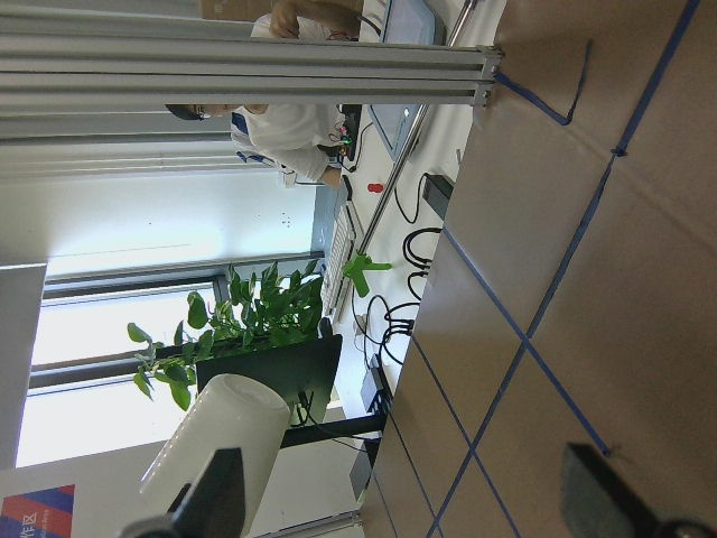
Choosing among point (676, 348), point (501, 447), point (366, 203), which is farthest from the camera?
point (366, 203)

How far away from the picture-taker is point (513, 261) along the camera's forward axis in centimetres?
63.6

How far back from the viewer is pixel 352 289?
4.864 feet

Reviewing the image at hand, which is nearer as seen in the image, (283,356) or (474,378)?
(474,378)

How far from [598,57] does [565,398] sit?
352mm

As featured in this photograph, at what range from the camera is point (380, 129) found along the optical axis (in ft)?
3.62

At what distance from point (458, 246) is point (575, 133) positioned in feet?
0.88

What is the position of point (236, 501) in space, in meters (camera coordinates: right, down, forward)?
(-0.033, 0.062, 0.139)

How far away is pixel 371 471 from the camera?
1.26 m

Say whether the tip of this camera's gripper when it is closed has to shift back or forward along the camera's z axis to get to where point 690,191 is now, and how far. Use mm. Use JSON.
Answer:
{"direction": "forward", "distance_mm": 250}

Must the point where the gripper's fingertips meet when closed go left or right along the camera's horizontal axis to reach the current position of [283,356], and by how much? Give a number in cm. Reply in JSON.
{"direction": "left", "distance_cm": 17.6}

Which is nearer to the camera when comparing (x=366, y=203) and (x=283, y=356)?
(x=283, y=356)

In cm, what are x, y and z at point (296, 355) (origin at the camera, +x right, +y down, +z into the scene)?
(-14.0, 18.8, 113.0)

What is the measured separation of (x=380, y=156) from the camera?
3.847 ft

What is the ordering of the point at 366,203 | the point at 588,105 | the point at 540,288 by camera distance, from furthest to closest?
1. the point at 366,203
2. the point at 540,288
3. the point at 588,105

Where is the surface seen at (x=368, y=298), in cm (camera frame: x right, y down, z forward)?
(1.9, 7.7, 136.1)

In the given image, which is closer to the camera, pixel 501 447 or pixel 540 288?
pixel 540 288

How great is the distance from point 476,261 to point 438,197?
0.699 ft

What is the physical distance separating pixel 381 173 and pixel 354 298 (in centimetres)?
41.5

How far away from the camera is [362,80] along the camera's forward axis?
56.9 cm

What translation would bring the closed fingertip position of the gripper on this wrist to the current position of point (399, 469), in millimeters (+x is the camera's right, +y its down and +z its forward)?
(68, 357, 921)

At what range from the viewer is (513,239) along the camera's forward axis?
2.071 feet

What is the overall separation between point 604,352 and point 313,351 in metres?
0.72

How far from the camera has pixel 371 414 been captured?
1.33 m

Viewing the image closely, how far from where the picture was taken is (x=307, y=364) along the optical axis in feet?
3.83

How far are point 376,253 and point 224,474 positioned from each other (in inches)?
45.30

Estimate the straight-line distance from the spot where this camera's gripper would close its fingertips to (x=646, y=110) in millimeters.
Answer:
410
